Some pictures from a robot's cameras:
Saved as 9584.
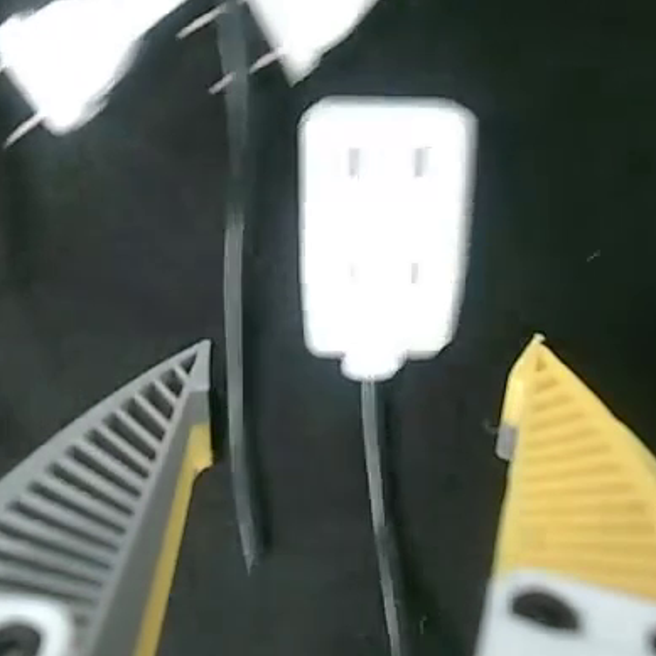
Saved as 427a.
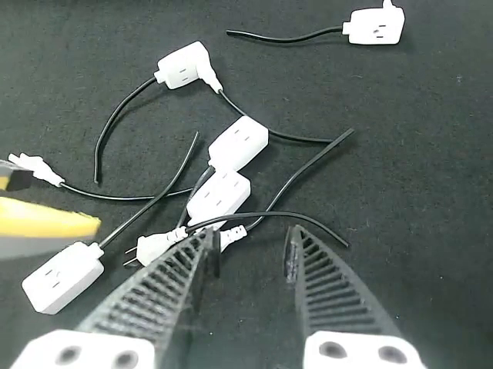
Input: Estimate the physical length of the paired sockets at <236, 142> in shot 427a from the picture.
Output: Estimated 5.4 cm.
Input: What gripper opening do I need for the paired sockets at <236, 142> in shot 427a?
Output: I'd put it at 3.3 cm.
